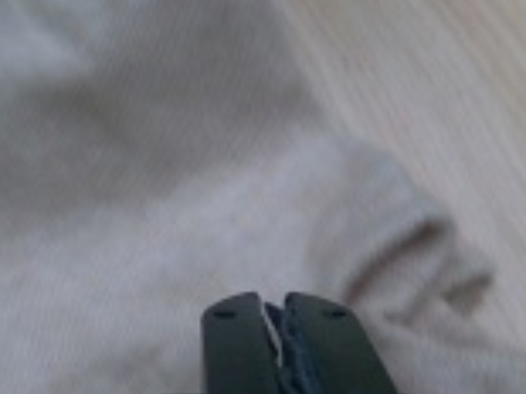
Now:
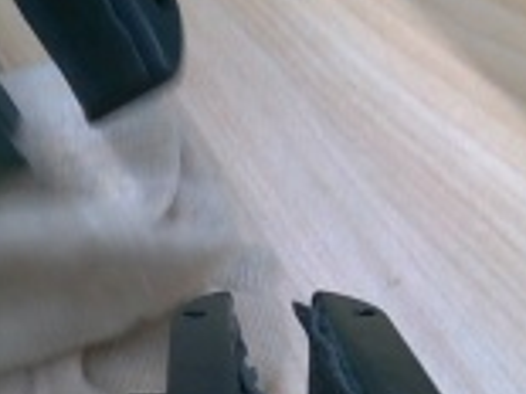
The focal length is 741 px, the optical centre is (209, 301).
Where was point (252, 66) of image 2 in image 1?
[426, 44]
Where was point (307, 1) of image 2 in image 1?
out of view
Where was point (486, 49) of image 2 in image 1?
out of view
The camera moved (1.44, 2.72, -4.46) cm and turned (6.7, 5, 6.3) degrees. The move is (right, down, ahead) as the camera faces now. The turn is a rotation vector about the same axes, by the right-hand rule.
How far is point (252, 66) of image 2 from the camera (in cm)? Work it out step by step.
Match in image 1: (426, 44)
Lens distortion: small
Corrected for the turn = (426, 44) rotated by (-6.7, -5, -6.3) degrees = (328, 124)
Parallax in x = 328 - 252 = 76 px
Pixels from centre = 328 - 209 = 119 px
Depth = (focal length * move right - pixels from centre * move ahead) / parallax = (741 * 1.44 - 119 * (-4.46)) / 76 = (1067.04 - (-530.74)) / 76 = 1597.78 / 76 = 21.0 cm
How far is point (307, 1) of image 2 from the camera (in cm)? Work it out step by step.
Match in image 1: out of view, so can't triangulate
Depth ≈ 22.5 cm
